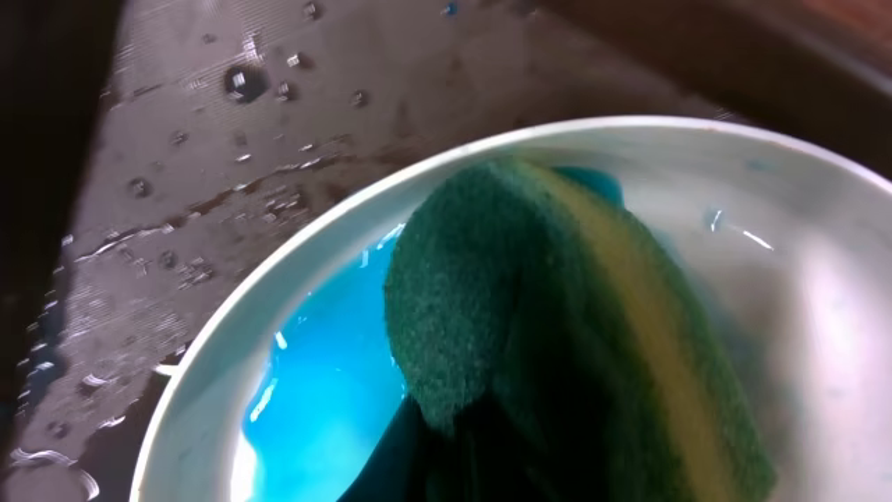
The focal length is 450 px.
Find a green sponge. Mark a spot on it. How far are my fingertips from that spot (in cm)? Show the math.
Where the fingertips would meet: at (442, 412), depth ≈ 9.5 cm
Green sponge: at (544, 313), depth ≈ 8.4 cm
Ahead = object depth - fingertip depth = 8.4 - 9.5 = -1.1 cm
Right of the fingertips ≈ 1.9 cm
Down from the fingertips ≈ -2.2 cm
Distance = sqrt(ahead^2 + right^2 + down^2) = sqrt((-1.1)^2 + 1.9^2 + (-2.2)^2) = 3.1 cm
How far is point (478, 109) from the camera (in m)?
0.09
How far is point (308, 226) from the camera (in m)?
0.09
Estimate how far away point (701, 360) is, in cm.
9.4
